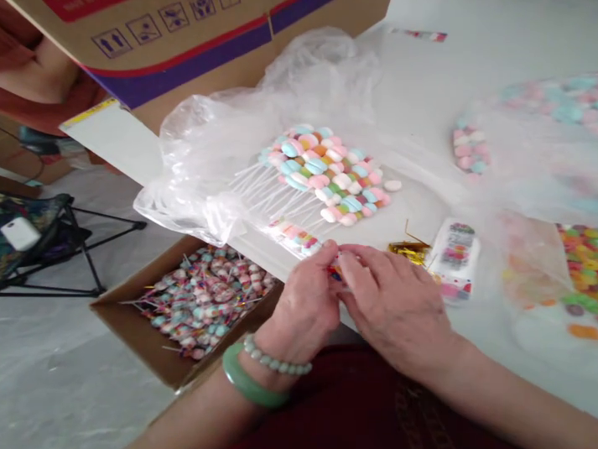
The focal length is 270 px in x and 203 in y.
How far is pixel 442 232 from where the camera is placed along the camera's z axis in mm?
376

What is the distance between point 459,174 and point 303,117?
0.970 feet

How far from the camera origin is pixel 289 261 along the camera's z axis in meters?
0.393

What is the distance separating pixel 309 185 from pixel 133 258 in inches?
40.94

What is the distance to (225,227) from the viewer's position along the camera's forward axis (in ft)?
1.213

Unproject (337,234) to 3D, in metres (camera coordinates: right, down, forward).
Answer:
(0.058, 0.018, 0.398)

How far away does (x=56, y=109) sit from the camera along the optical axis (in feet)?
2.144

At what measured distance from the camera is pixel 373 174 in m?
0.378

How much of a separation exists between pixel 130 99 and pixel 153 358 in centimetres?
61.5

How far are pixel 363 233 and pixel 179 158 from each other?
0.961 ft

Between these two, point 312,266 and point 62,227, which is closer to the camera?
point 312,266

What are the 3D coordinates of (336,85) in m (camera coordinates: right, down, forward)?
(0.069, -0.338, 0.452)

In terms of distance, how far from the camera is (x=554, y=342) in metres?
0.309

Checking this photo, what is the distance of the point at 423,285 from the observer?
10.06 inches

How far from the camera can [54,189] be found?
4.366ft

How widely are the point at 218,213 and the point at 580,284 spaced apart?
46.4 cm

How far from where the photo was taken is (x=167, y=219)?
0.402m

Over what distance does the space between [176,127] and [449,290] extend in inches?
18.95

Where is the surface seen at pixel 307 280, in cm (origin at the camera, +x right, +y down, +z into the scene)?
(1.0, 7.2, 27.6)
